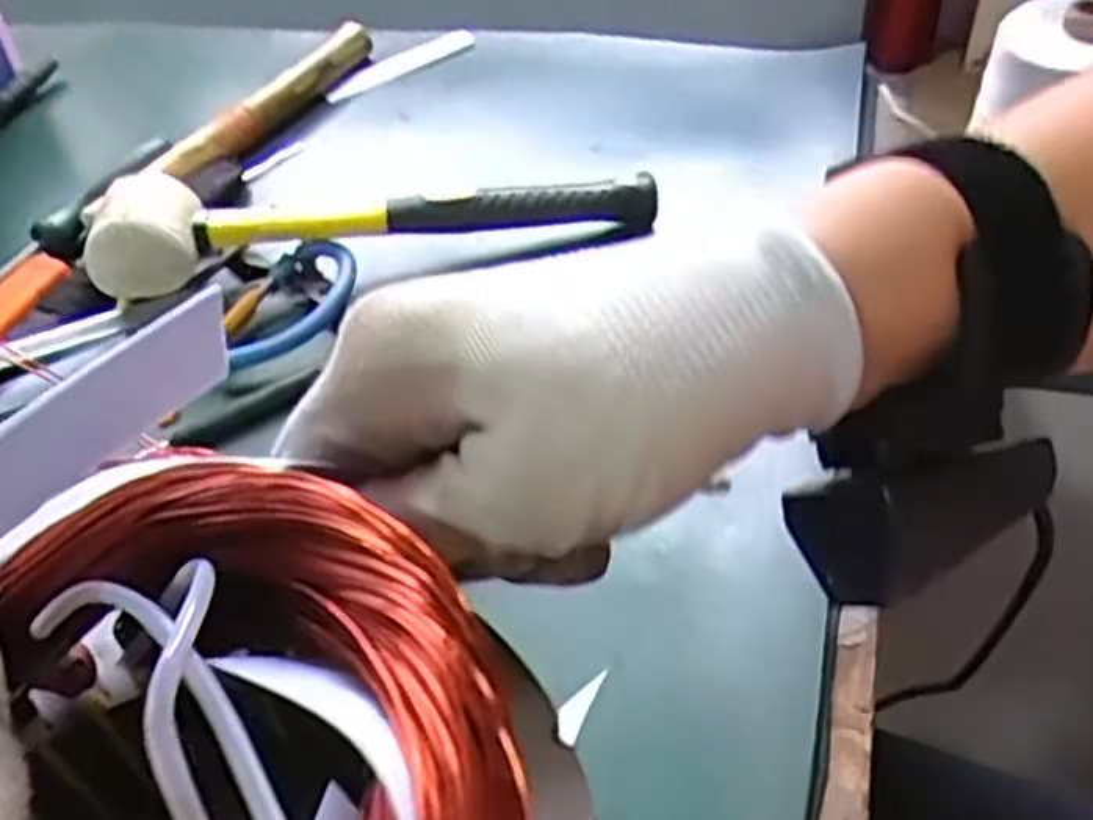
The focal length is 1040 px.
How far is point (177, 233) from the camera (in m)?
0.498
